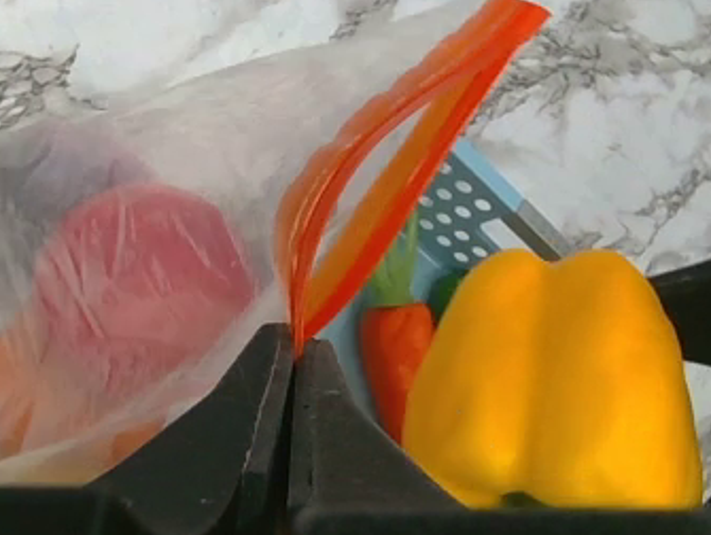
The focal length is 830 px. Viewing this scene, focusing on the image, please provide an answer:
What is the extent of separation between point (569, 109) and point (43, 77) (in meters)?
0.350

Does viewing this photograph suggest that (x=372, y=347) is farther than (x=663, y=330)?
Yes

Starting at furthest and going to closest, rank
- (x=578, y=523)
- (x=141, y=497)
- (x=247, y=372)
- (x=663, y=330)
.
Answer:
(x=663, y=330) → (x=247, y=372) → (x=141, y=497) → (x=578, y=523)

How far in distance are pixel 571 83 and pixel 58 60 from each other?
1.144ft

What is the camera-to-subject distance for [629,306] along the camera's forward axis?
21.1 centimetres

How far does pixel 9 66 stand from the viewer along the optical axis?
0.384 m

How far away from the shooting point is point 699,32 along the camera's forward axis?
0.664 meters

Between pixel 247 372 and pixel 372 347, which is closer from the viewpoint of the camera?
pixel 247 372

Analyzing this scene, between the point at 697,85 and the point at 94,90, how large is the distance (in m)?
0.471

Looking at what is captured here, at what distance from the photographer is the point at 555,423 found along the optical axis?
19.4cm

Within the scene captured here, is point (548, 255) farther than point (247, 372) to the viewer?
Yes

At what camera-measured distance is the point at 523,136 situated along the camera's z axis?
55.0cm

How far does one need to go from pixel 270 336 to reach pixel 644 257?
1.672 feet

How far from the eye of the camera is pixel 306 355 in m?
0.131

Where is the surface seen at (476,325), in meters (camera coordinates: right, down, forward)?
(0.031, 0.015, 0.219)

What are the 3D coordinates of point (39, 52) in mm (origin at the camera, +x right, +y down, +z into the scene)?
(-153, -104, 392)

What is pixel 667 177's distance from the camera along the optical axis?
622 millimetres

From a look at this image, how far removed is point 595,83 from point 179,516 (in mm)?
576

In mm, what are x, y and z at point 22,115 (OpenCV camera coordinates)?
(-158, -72, 385)

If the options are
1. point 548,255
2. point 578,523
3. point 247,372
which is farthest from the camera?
point 548,255

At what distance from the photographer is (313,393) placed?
0.366ft

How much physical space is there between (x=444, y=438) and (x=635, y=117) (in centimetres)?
47.3

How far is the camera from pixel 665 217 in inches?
24.18
